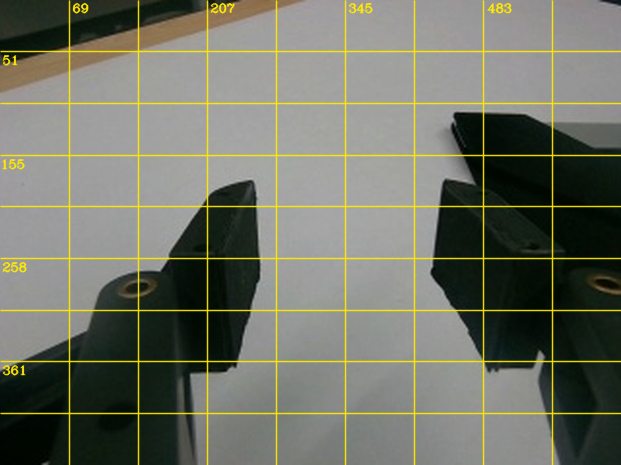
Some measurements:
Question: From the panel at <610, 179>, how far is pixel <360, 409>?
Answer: It comes to 19.5 cm.

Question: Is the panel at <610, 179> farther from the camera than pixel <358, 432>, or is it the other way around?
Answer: I think the panel at <610, 179>.

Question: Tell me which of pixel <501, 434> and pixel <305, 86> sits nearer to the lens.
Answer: Pixel <501, 434> is nearer the lens.

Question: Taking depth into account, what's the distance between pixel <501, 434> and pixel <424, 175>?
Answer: 14.0 cm or so.

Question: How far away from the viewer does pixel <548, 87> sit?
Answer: The camera is 31.1 cm from pixel <548, 87>.

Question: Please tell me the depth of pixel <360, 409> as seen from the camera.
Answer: About 14.4 cm from the camera.

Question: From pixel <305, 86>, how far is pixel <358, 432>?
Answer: ~24.2 cm

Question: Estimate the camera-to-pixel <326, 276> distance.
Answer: Roughly 18.5 cm.

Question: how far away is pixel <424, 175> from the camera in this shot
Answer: 23.6 cm from the camera.

